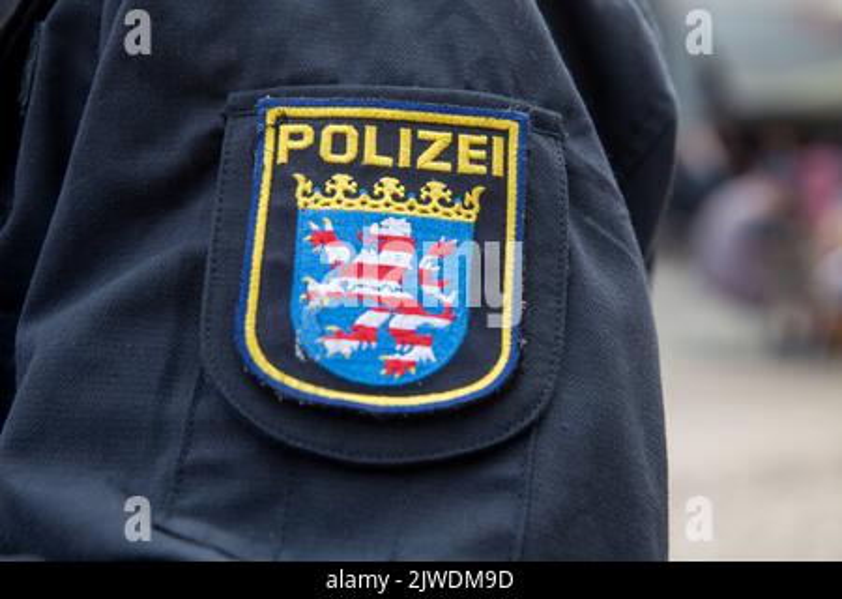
(1) Guess the length of the golden crown. Tell me briefly.
Solution: I'd say 5.2 cm.
(2) the embroidered patch at 382,251 broader than 5.4 cm
Return a boolean.
Solution: True
(3) How much is the width of the red and white striped lion? Tell me briefly.
Solution: Looks like 4.7 cm.
(4) Not the length, the width: how wide is the blue shield? Tell me briefly.
Solution: roughly 5.0 cm
(5) Report the point-to-point distance between the red and white striped lion at 382,292 and the embroidered patch at 382,251. Tell me briefly.
Solution: My estimate is 1.2 cm.
